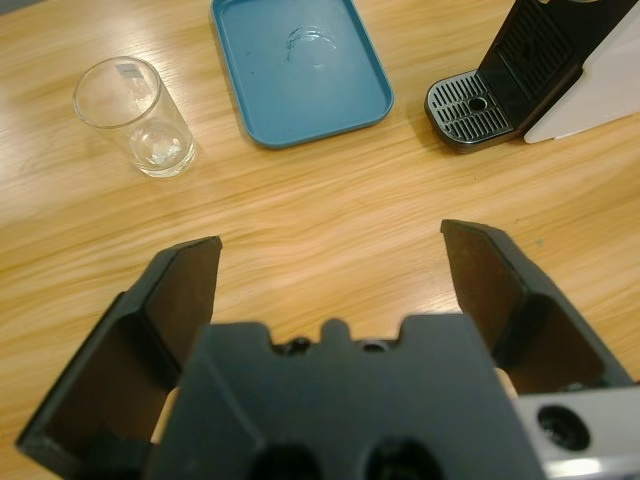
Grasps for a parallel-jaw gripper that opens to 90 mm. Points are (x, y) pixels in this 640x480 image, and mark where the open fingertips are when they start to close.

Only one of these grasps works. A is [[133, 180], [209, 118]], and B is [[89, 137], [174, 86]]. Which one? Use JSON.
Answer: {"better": "B", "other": "slips"}

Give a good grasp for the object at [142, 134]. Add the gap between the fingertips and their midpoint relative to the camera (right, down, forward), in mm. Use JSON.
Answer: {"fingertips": [[92, 144], [178, 88]], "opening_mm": 90, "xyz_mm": [-172, -129, 265]}

